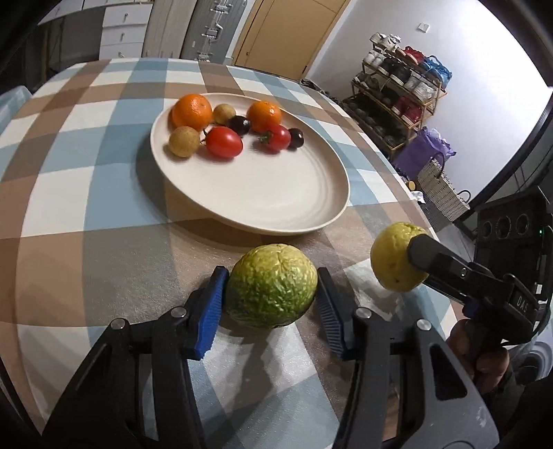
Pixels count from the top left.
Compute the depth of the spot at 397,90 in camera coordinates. About 140.4 centimetres.
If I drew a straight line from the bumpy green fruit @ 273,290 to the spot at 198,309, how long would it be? About 4.1 centimetres.
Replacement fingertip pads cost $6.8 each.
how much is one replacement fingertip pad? One pad costs $6.8.
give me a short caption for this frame Gripper reaching for a green fruit
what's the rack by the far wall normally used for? It's for storing shoes.
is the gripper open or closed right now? Partly open, around a fruit
